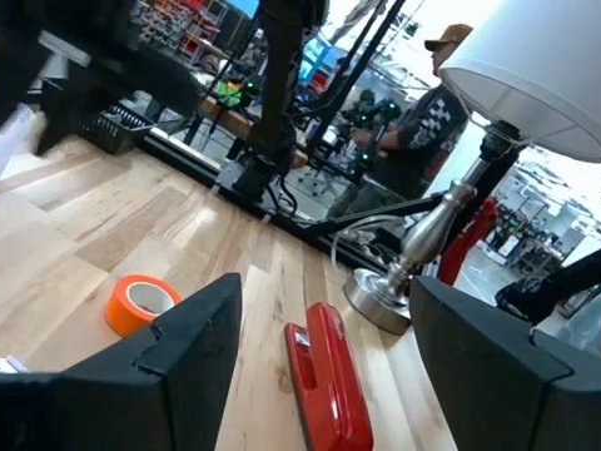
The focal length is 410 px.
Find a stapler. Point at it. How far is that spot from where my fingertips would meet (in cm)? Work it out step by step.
Where the fingertips would meet: pixel (328, 300), depth ≈ 11.0 cm
Stapler: pixel (324, 368), depth ≈ 38.2 cm
Forward = object depth - fingertip depth = 38.2 - 11.0 = 27.2 cm
Right of the fingertips ≈ 2.2 cm
Down from the fingertips ≈ 11.3 cm
Total distance = √(forward² + right² + down²) = √(27.2² + 2.2² + 11.3²) = 29.5 cm
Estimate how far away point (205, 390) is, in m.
0.077
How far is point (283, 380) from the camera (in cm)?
40.3
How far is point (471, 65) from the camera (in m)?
0.495
